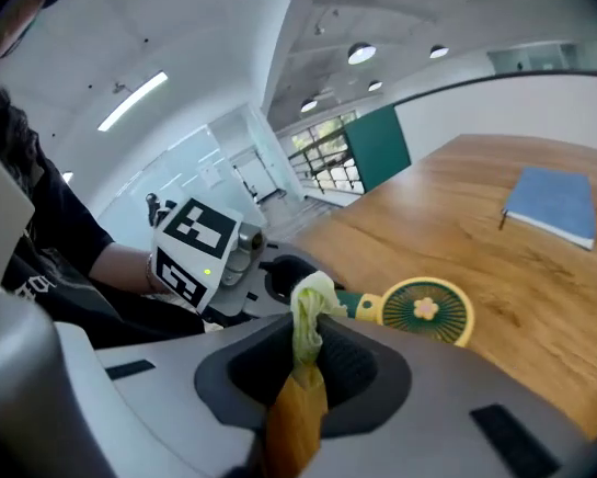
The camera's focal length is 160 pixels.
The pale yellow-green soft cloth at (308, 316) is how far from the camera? 0.108 m
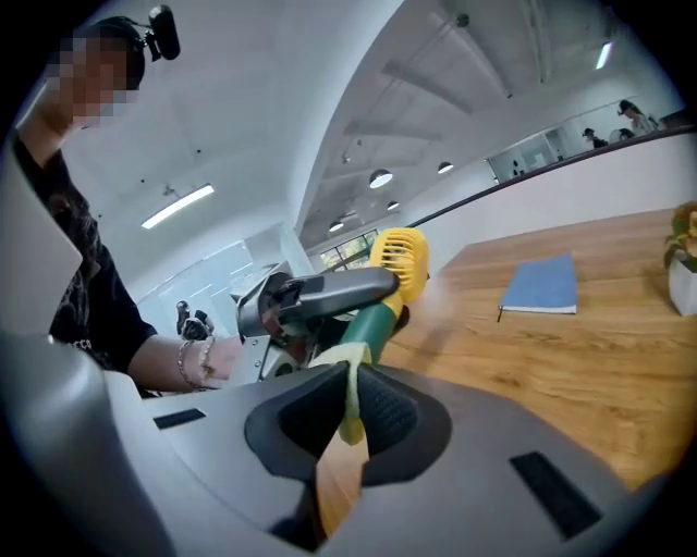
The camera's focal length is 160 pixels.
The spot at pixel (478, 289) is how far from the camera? 0.369 m
